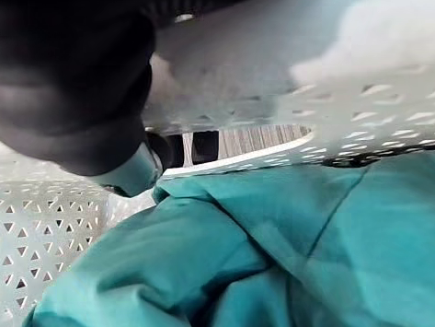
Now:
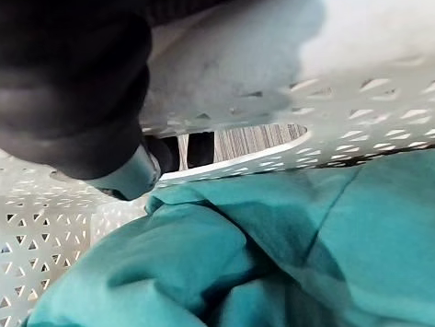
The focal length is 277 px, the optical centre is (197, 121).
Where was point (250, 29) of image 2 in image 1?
moved
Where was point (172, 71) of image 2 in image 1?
moved
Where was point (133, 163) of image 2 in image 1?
on the gripper
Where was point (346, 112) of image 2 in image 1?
moved
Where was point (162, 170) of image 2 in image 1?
on the gripper
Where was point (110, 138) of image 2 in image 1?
on the gripper
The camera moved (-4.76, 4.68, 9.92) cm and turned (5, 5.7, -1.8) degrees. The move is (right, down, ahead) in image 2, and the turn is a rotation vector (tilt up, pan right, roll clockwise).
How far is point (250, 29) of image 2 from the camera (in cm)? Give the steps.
Same point in image 1: it moved, so can't triangulate
Estimated depth ≈ 6.6 cm
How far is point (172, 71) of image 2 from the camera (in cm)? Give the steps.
Same point in image 1: it moved, so can't triangulate
Estimated depth ≈ 7.6 cm
